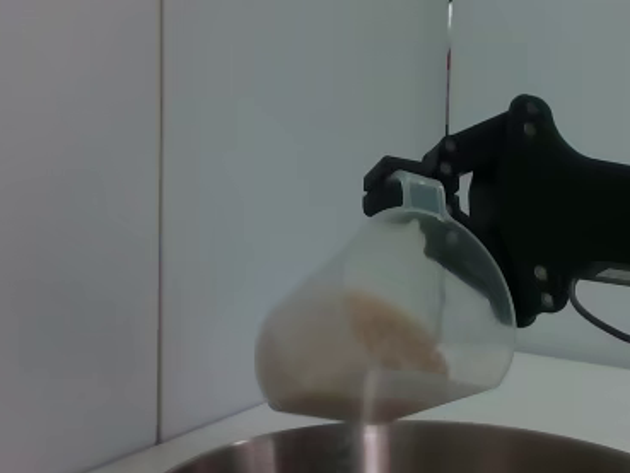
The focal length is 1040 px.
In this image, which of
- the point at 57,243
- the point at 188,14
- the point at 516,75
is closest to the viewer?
the point at 57,243

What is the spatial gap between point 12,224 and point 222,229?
183 mm

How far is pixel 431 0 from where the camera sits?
37.94 inches

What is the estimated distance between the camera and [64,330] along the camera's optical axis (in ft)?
2.068

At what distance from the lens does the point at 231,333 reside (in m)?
0.759

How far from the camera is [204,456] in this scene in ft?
1.381

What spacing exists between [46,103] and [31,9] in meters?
0.054

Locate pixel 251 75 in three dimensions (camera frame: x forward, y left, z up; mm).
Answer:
(754, 46, 117)

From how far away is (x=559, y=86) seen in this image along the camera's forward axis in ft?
3.076

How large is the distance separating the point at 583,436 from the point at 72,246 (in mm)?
372

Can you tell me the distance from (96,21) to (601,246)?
34.9 centimetres

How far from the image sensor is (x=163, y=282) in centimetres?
69.6

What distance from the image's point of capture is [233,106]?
740 mm

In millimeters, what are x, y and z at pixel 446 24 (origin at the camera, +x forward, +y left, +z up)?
(991, -127, 205)

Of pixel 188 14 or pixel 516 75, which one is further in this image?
pixel 516 75

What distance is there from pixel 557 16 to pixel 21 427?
0.591 meters

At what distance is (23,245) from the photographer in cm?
59.9

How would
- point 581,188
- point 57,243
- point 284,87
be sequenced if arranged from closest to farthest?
point 581,188, point 57,243, point 284,87

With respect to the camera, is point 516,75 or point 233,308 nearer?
point 233,308

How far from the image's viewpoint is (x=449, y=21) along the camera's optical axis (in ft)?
3.270

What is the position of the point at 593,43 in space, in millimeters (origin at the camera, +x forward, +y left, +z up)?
(915, -248, 172)

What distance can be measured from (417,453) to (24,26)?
0.321m

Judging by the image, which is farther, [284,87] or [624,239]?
[284,87]
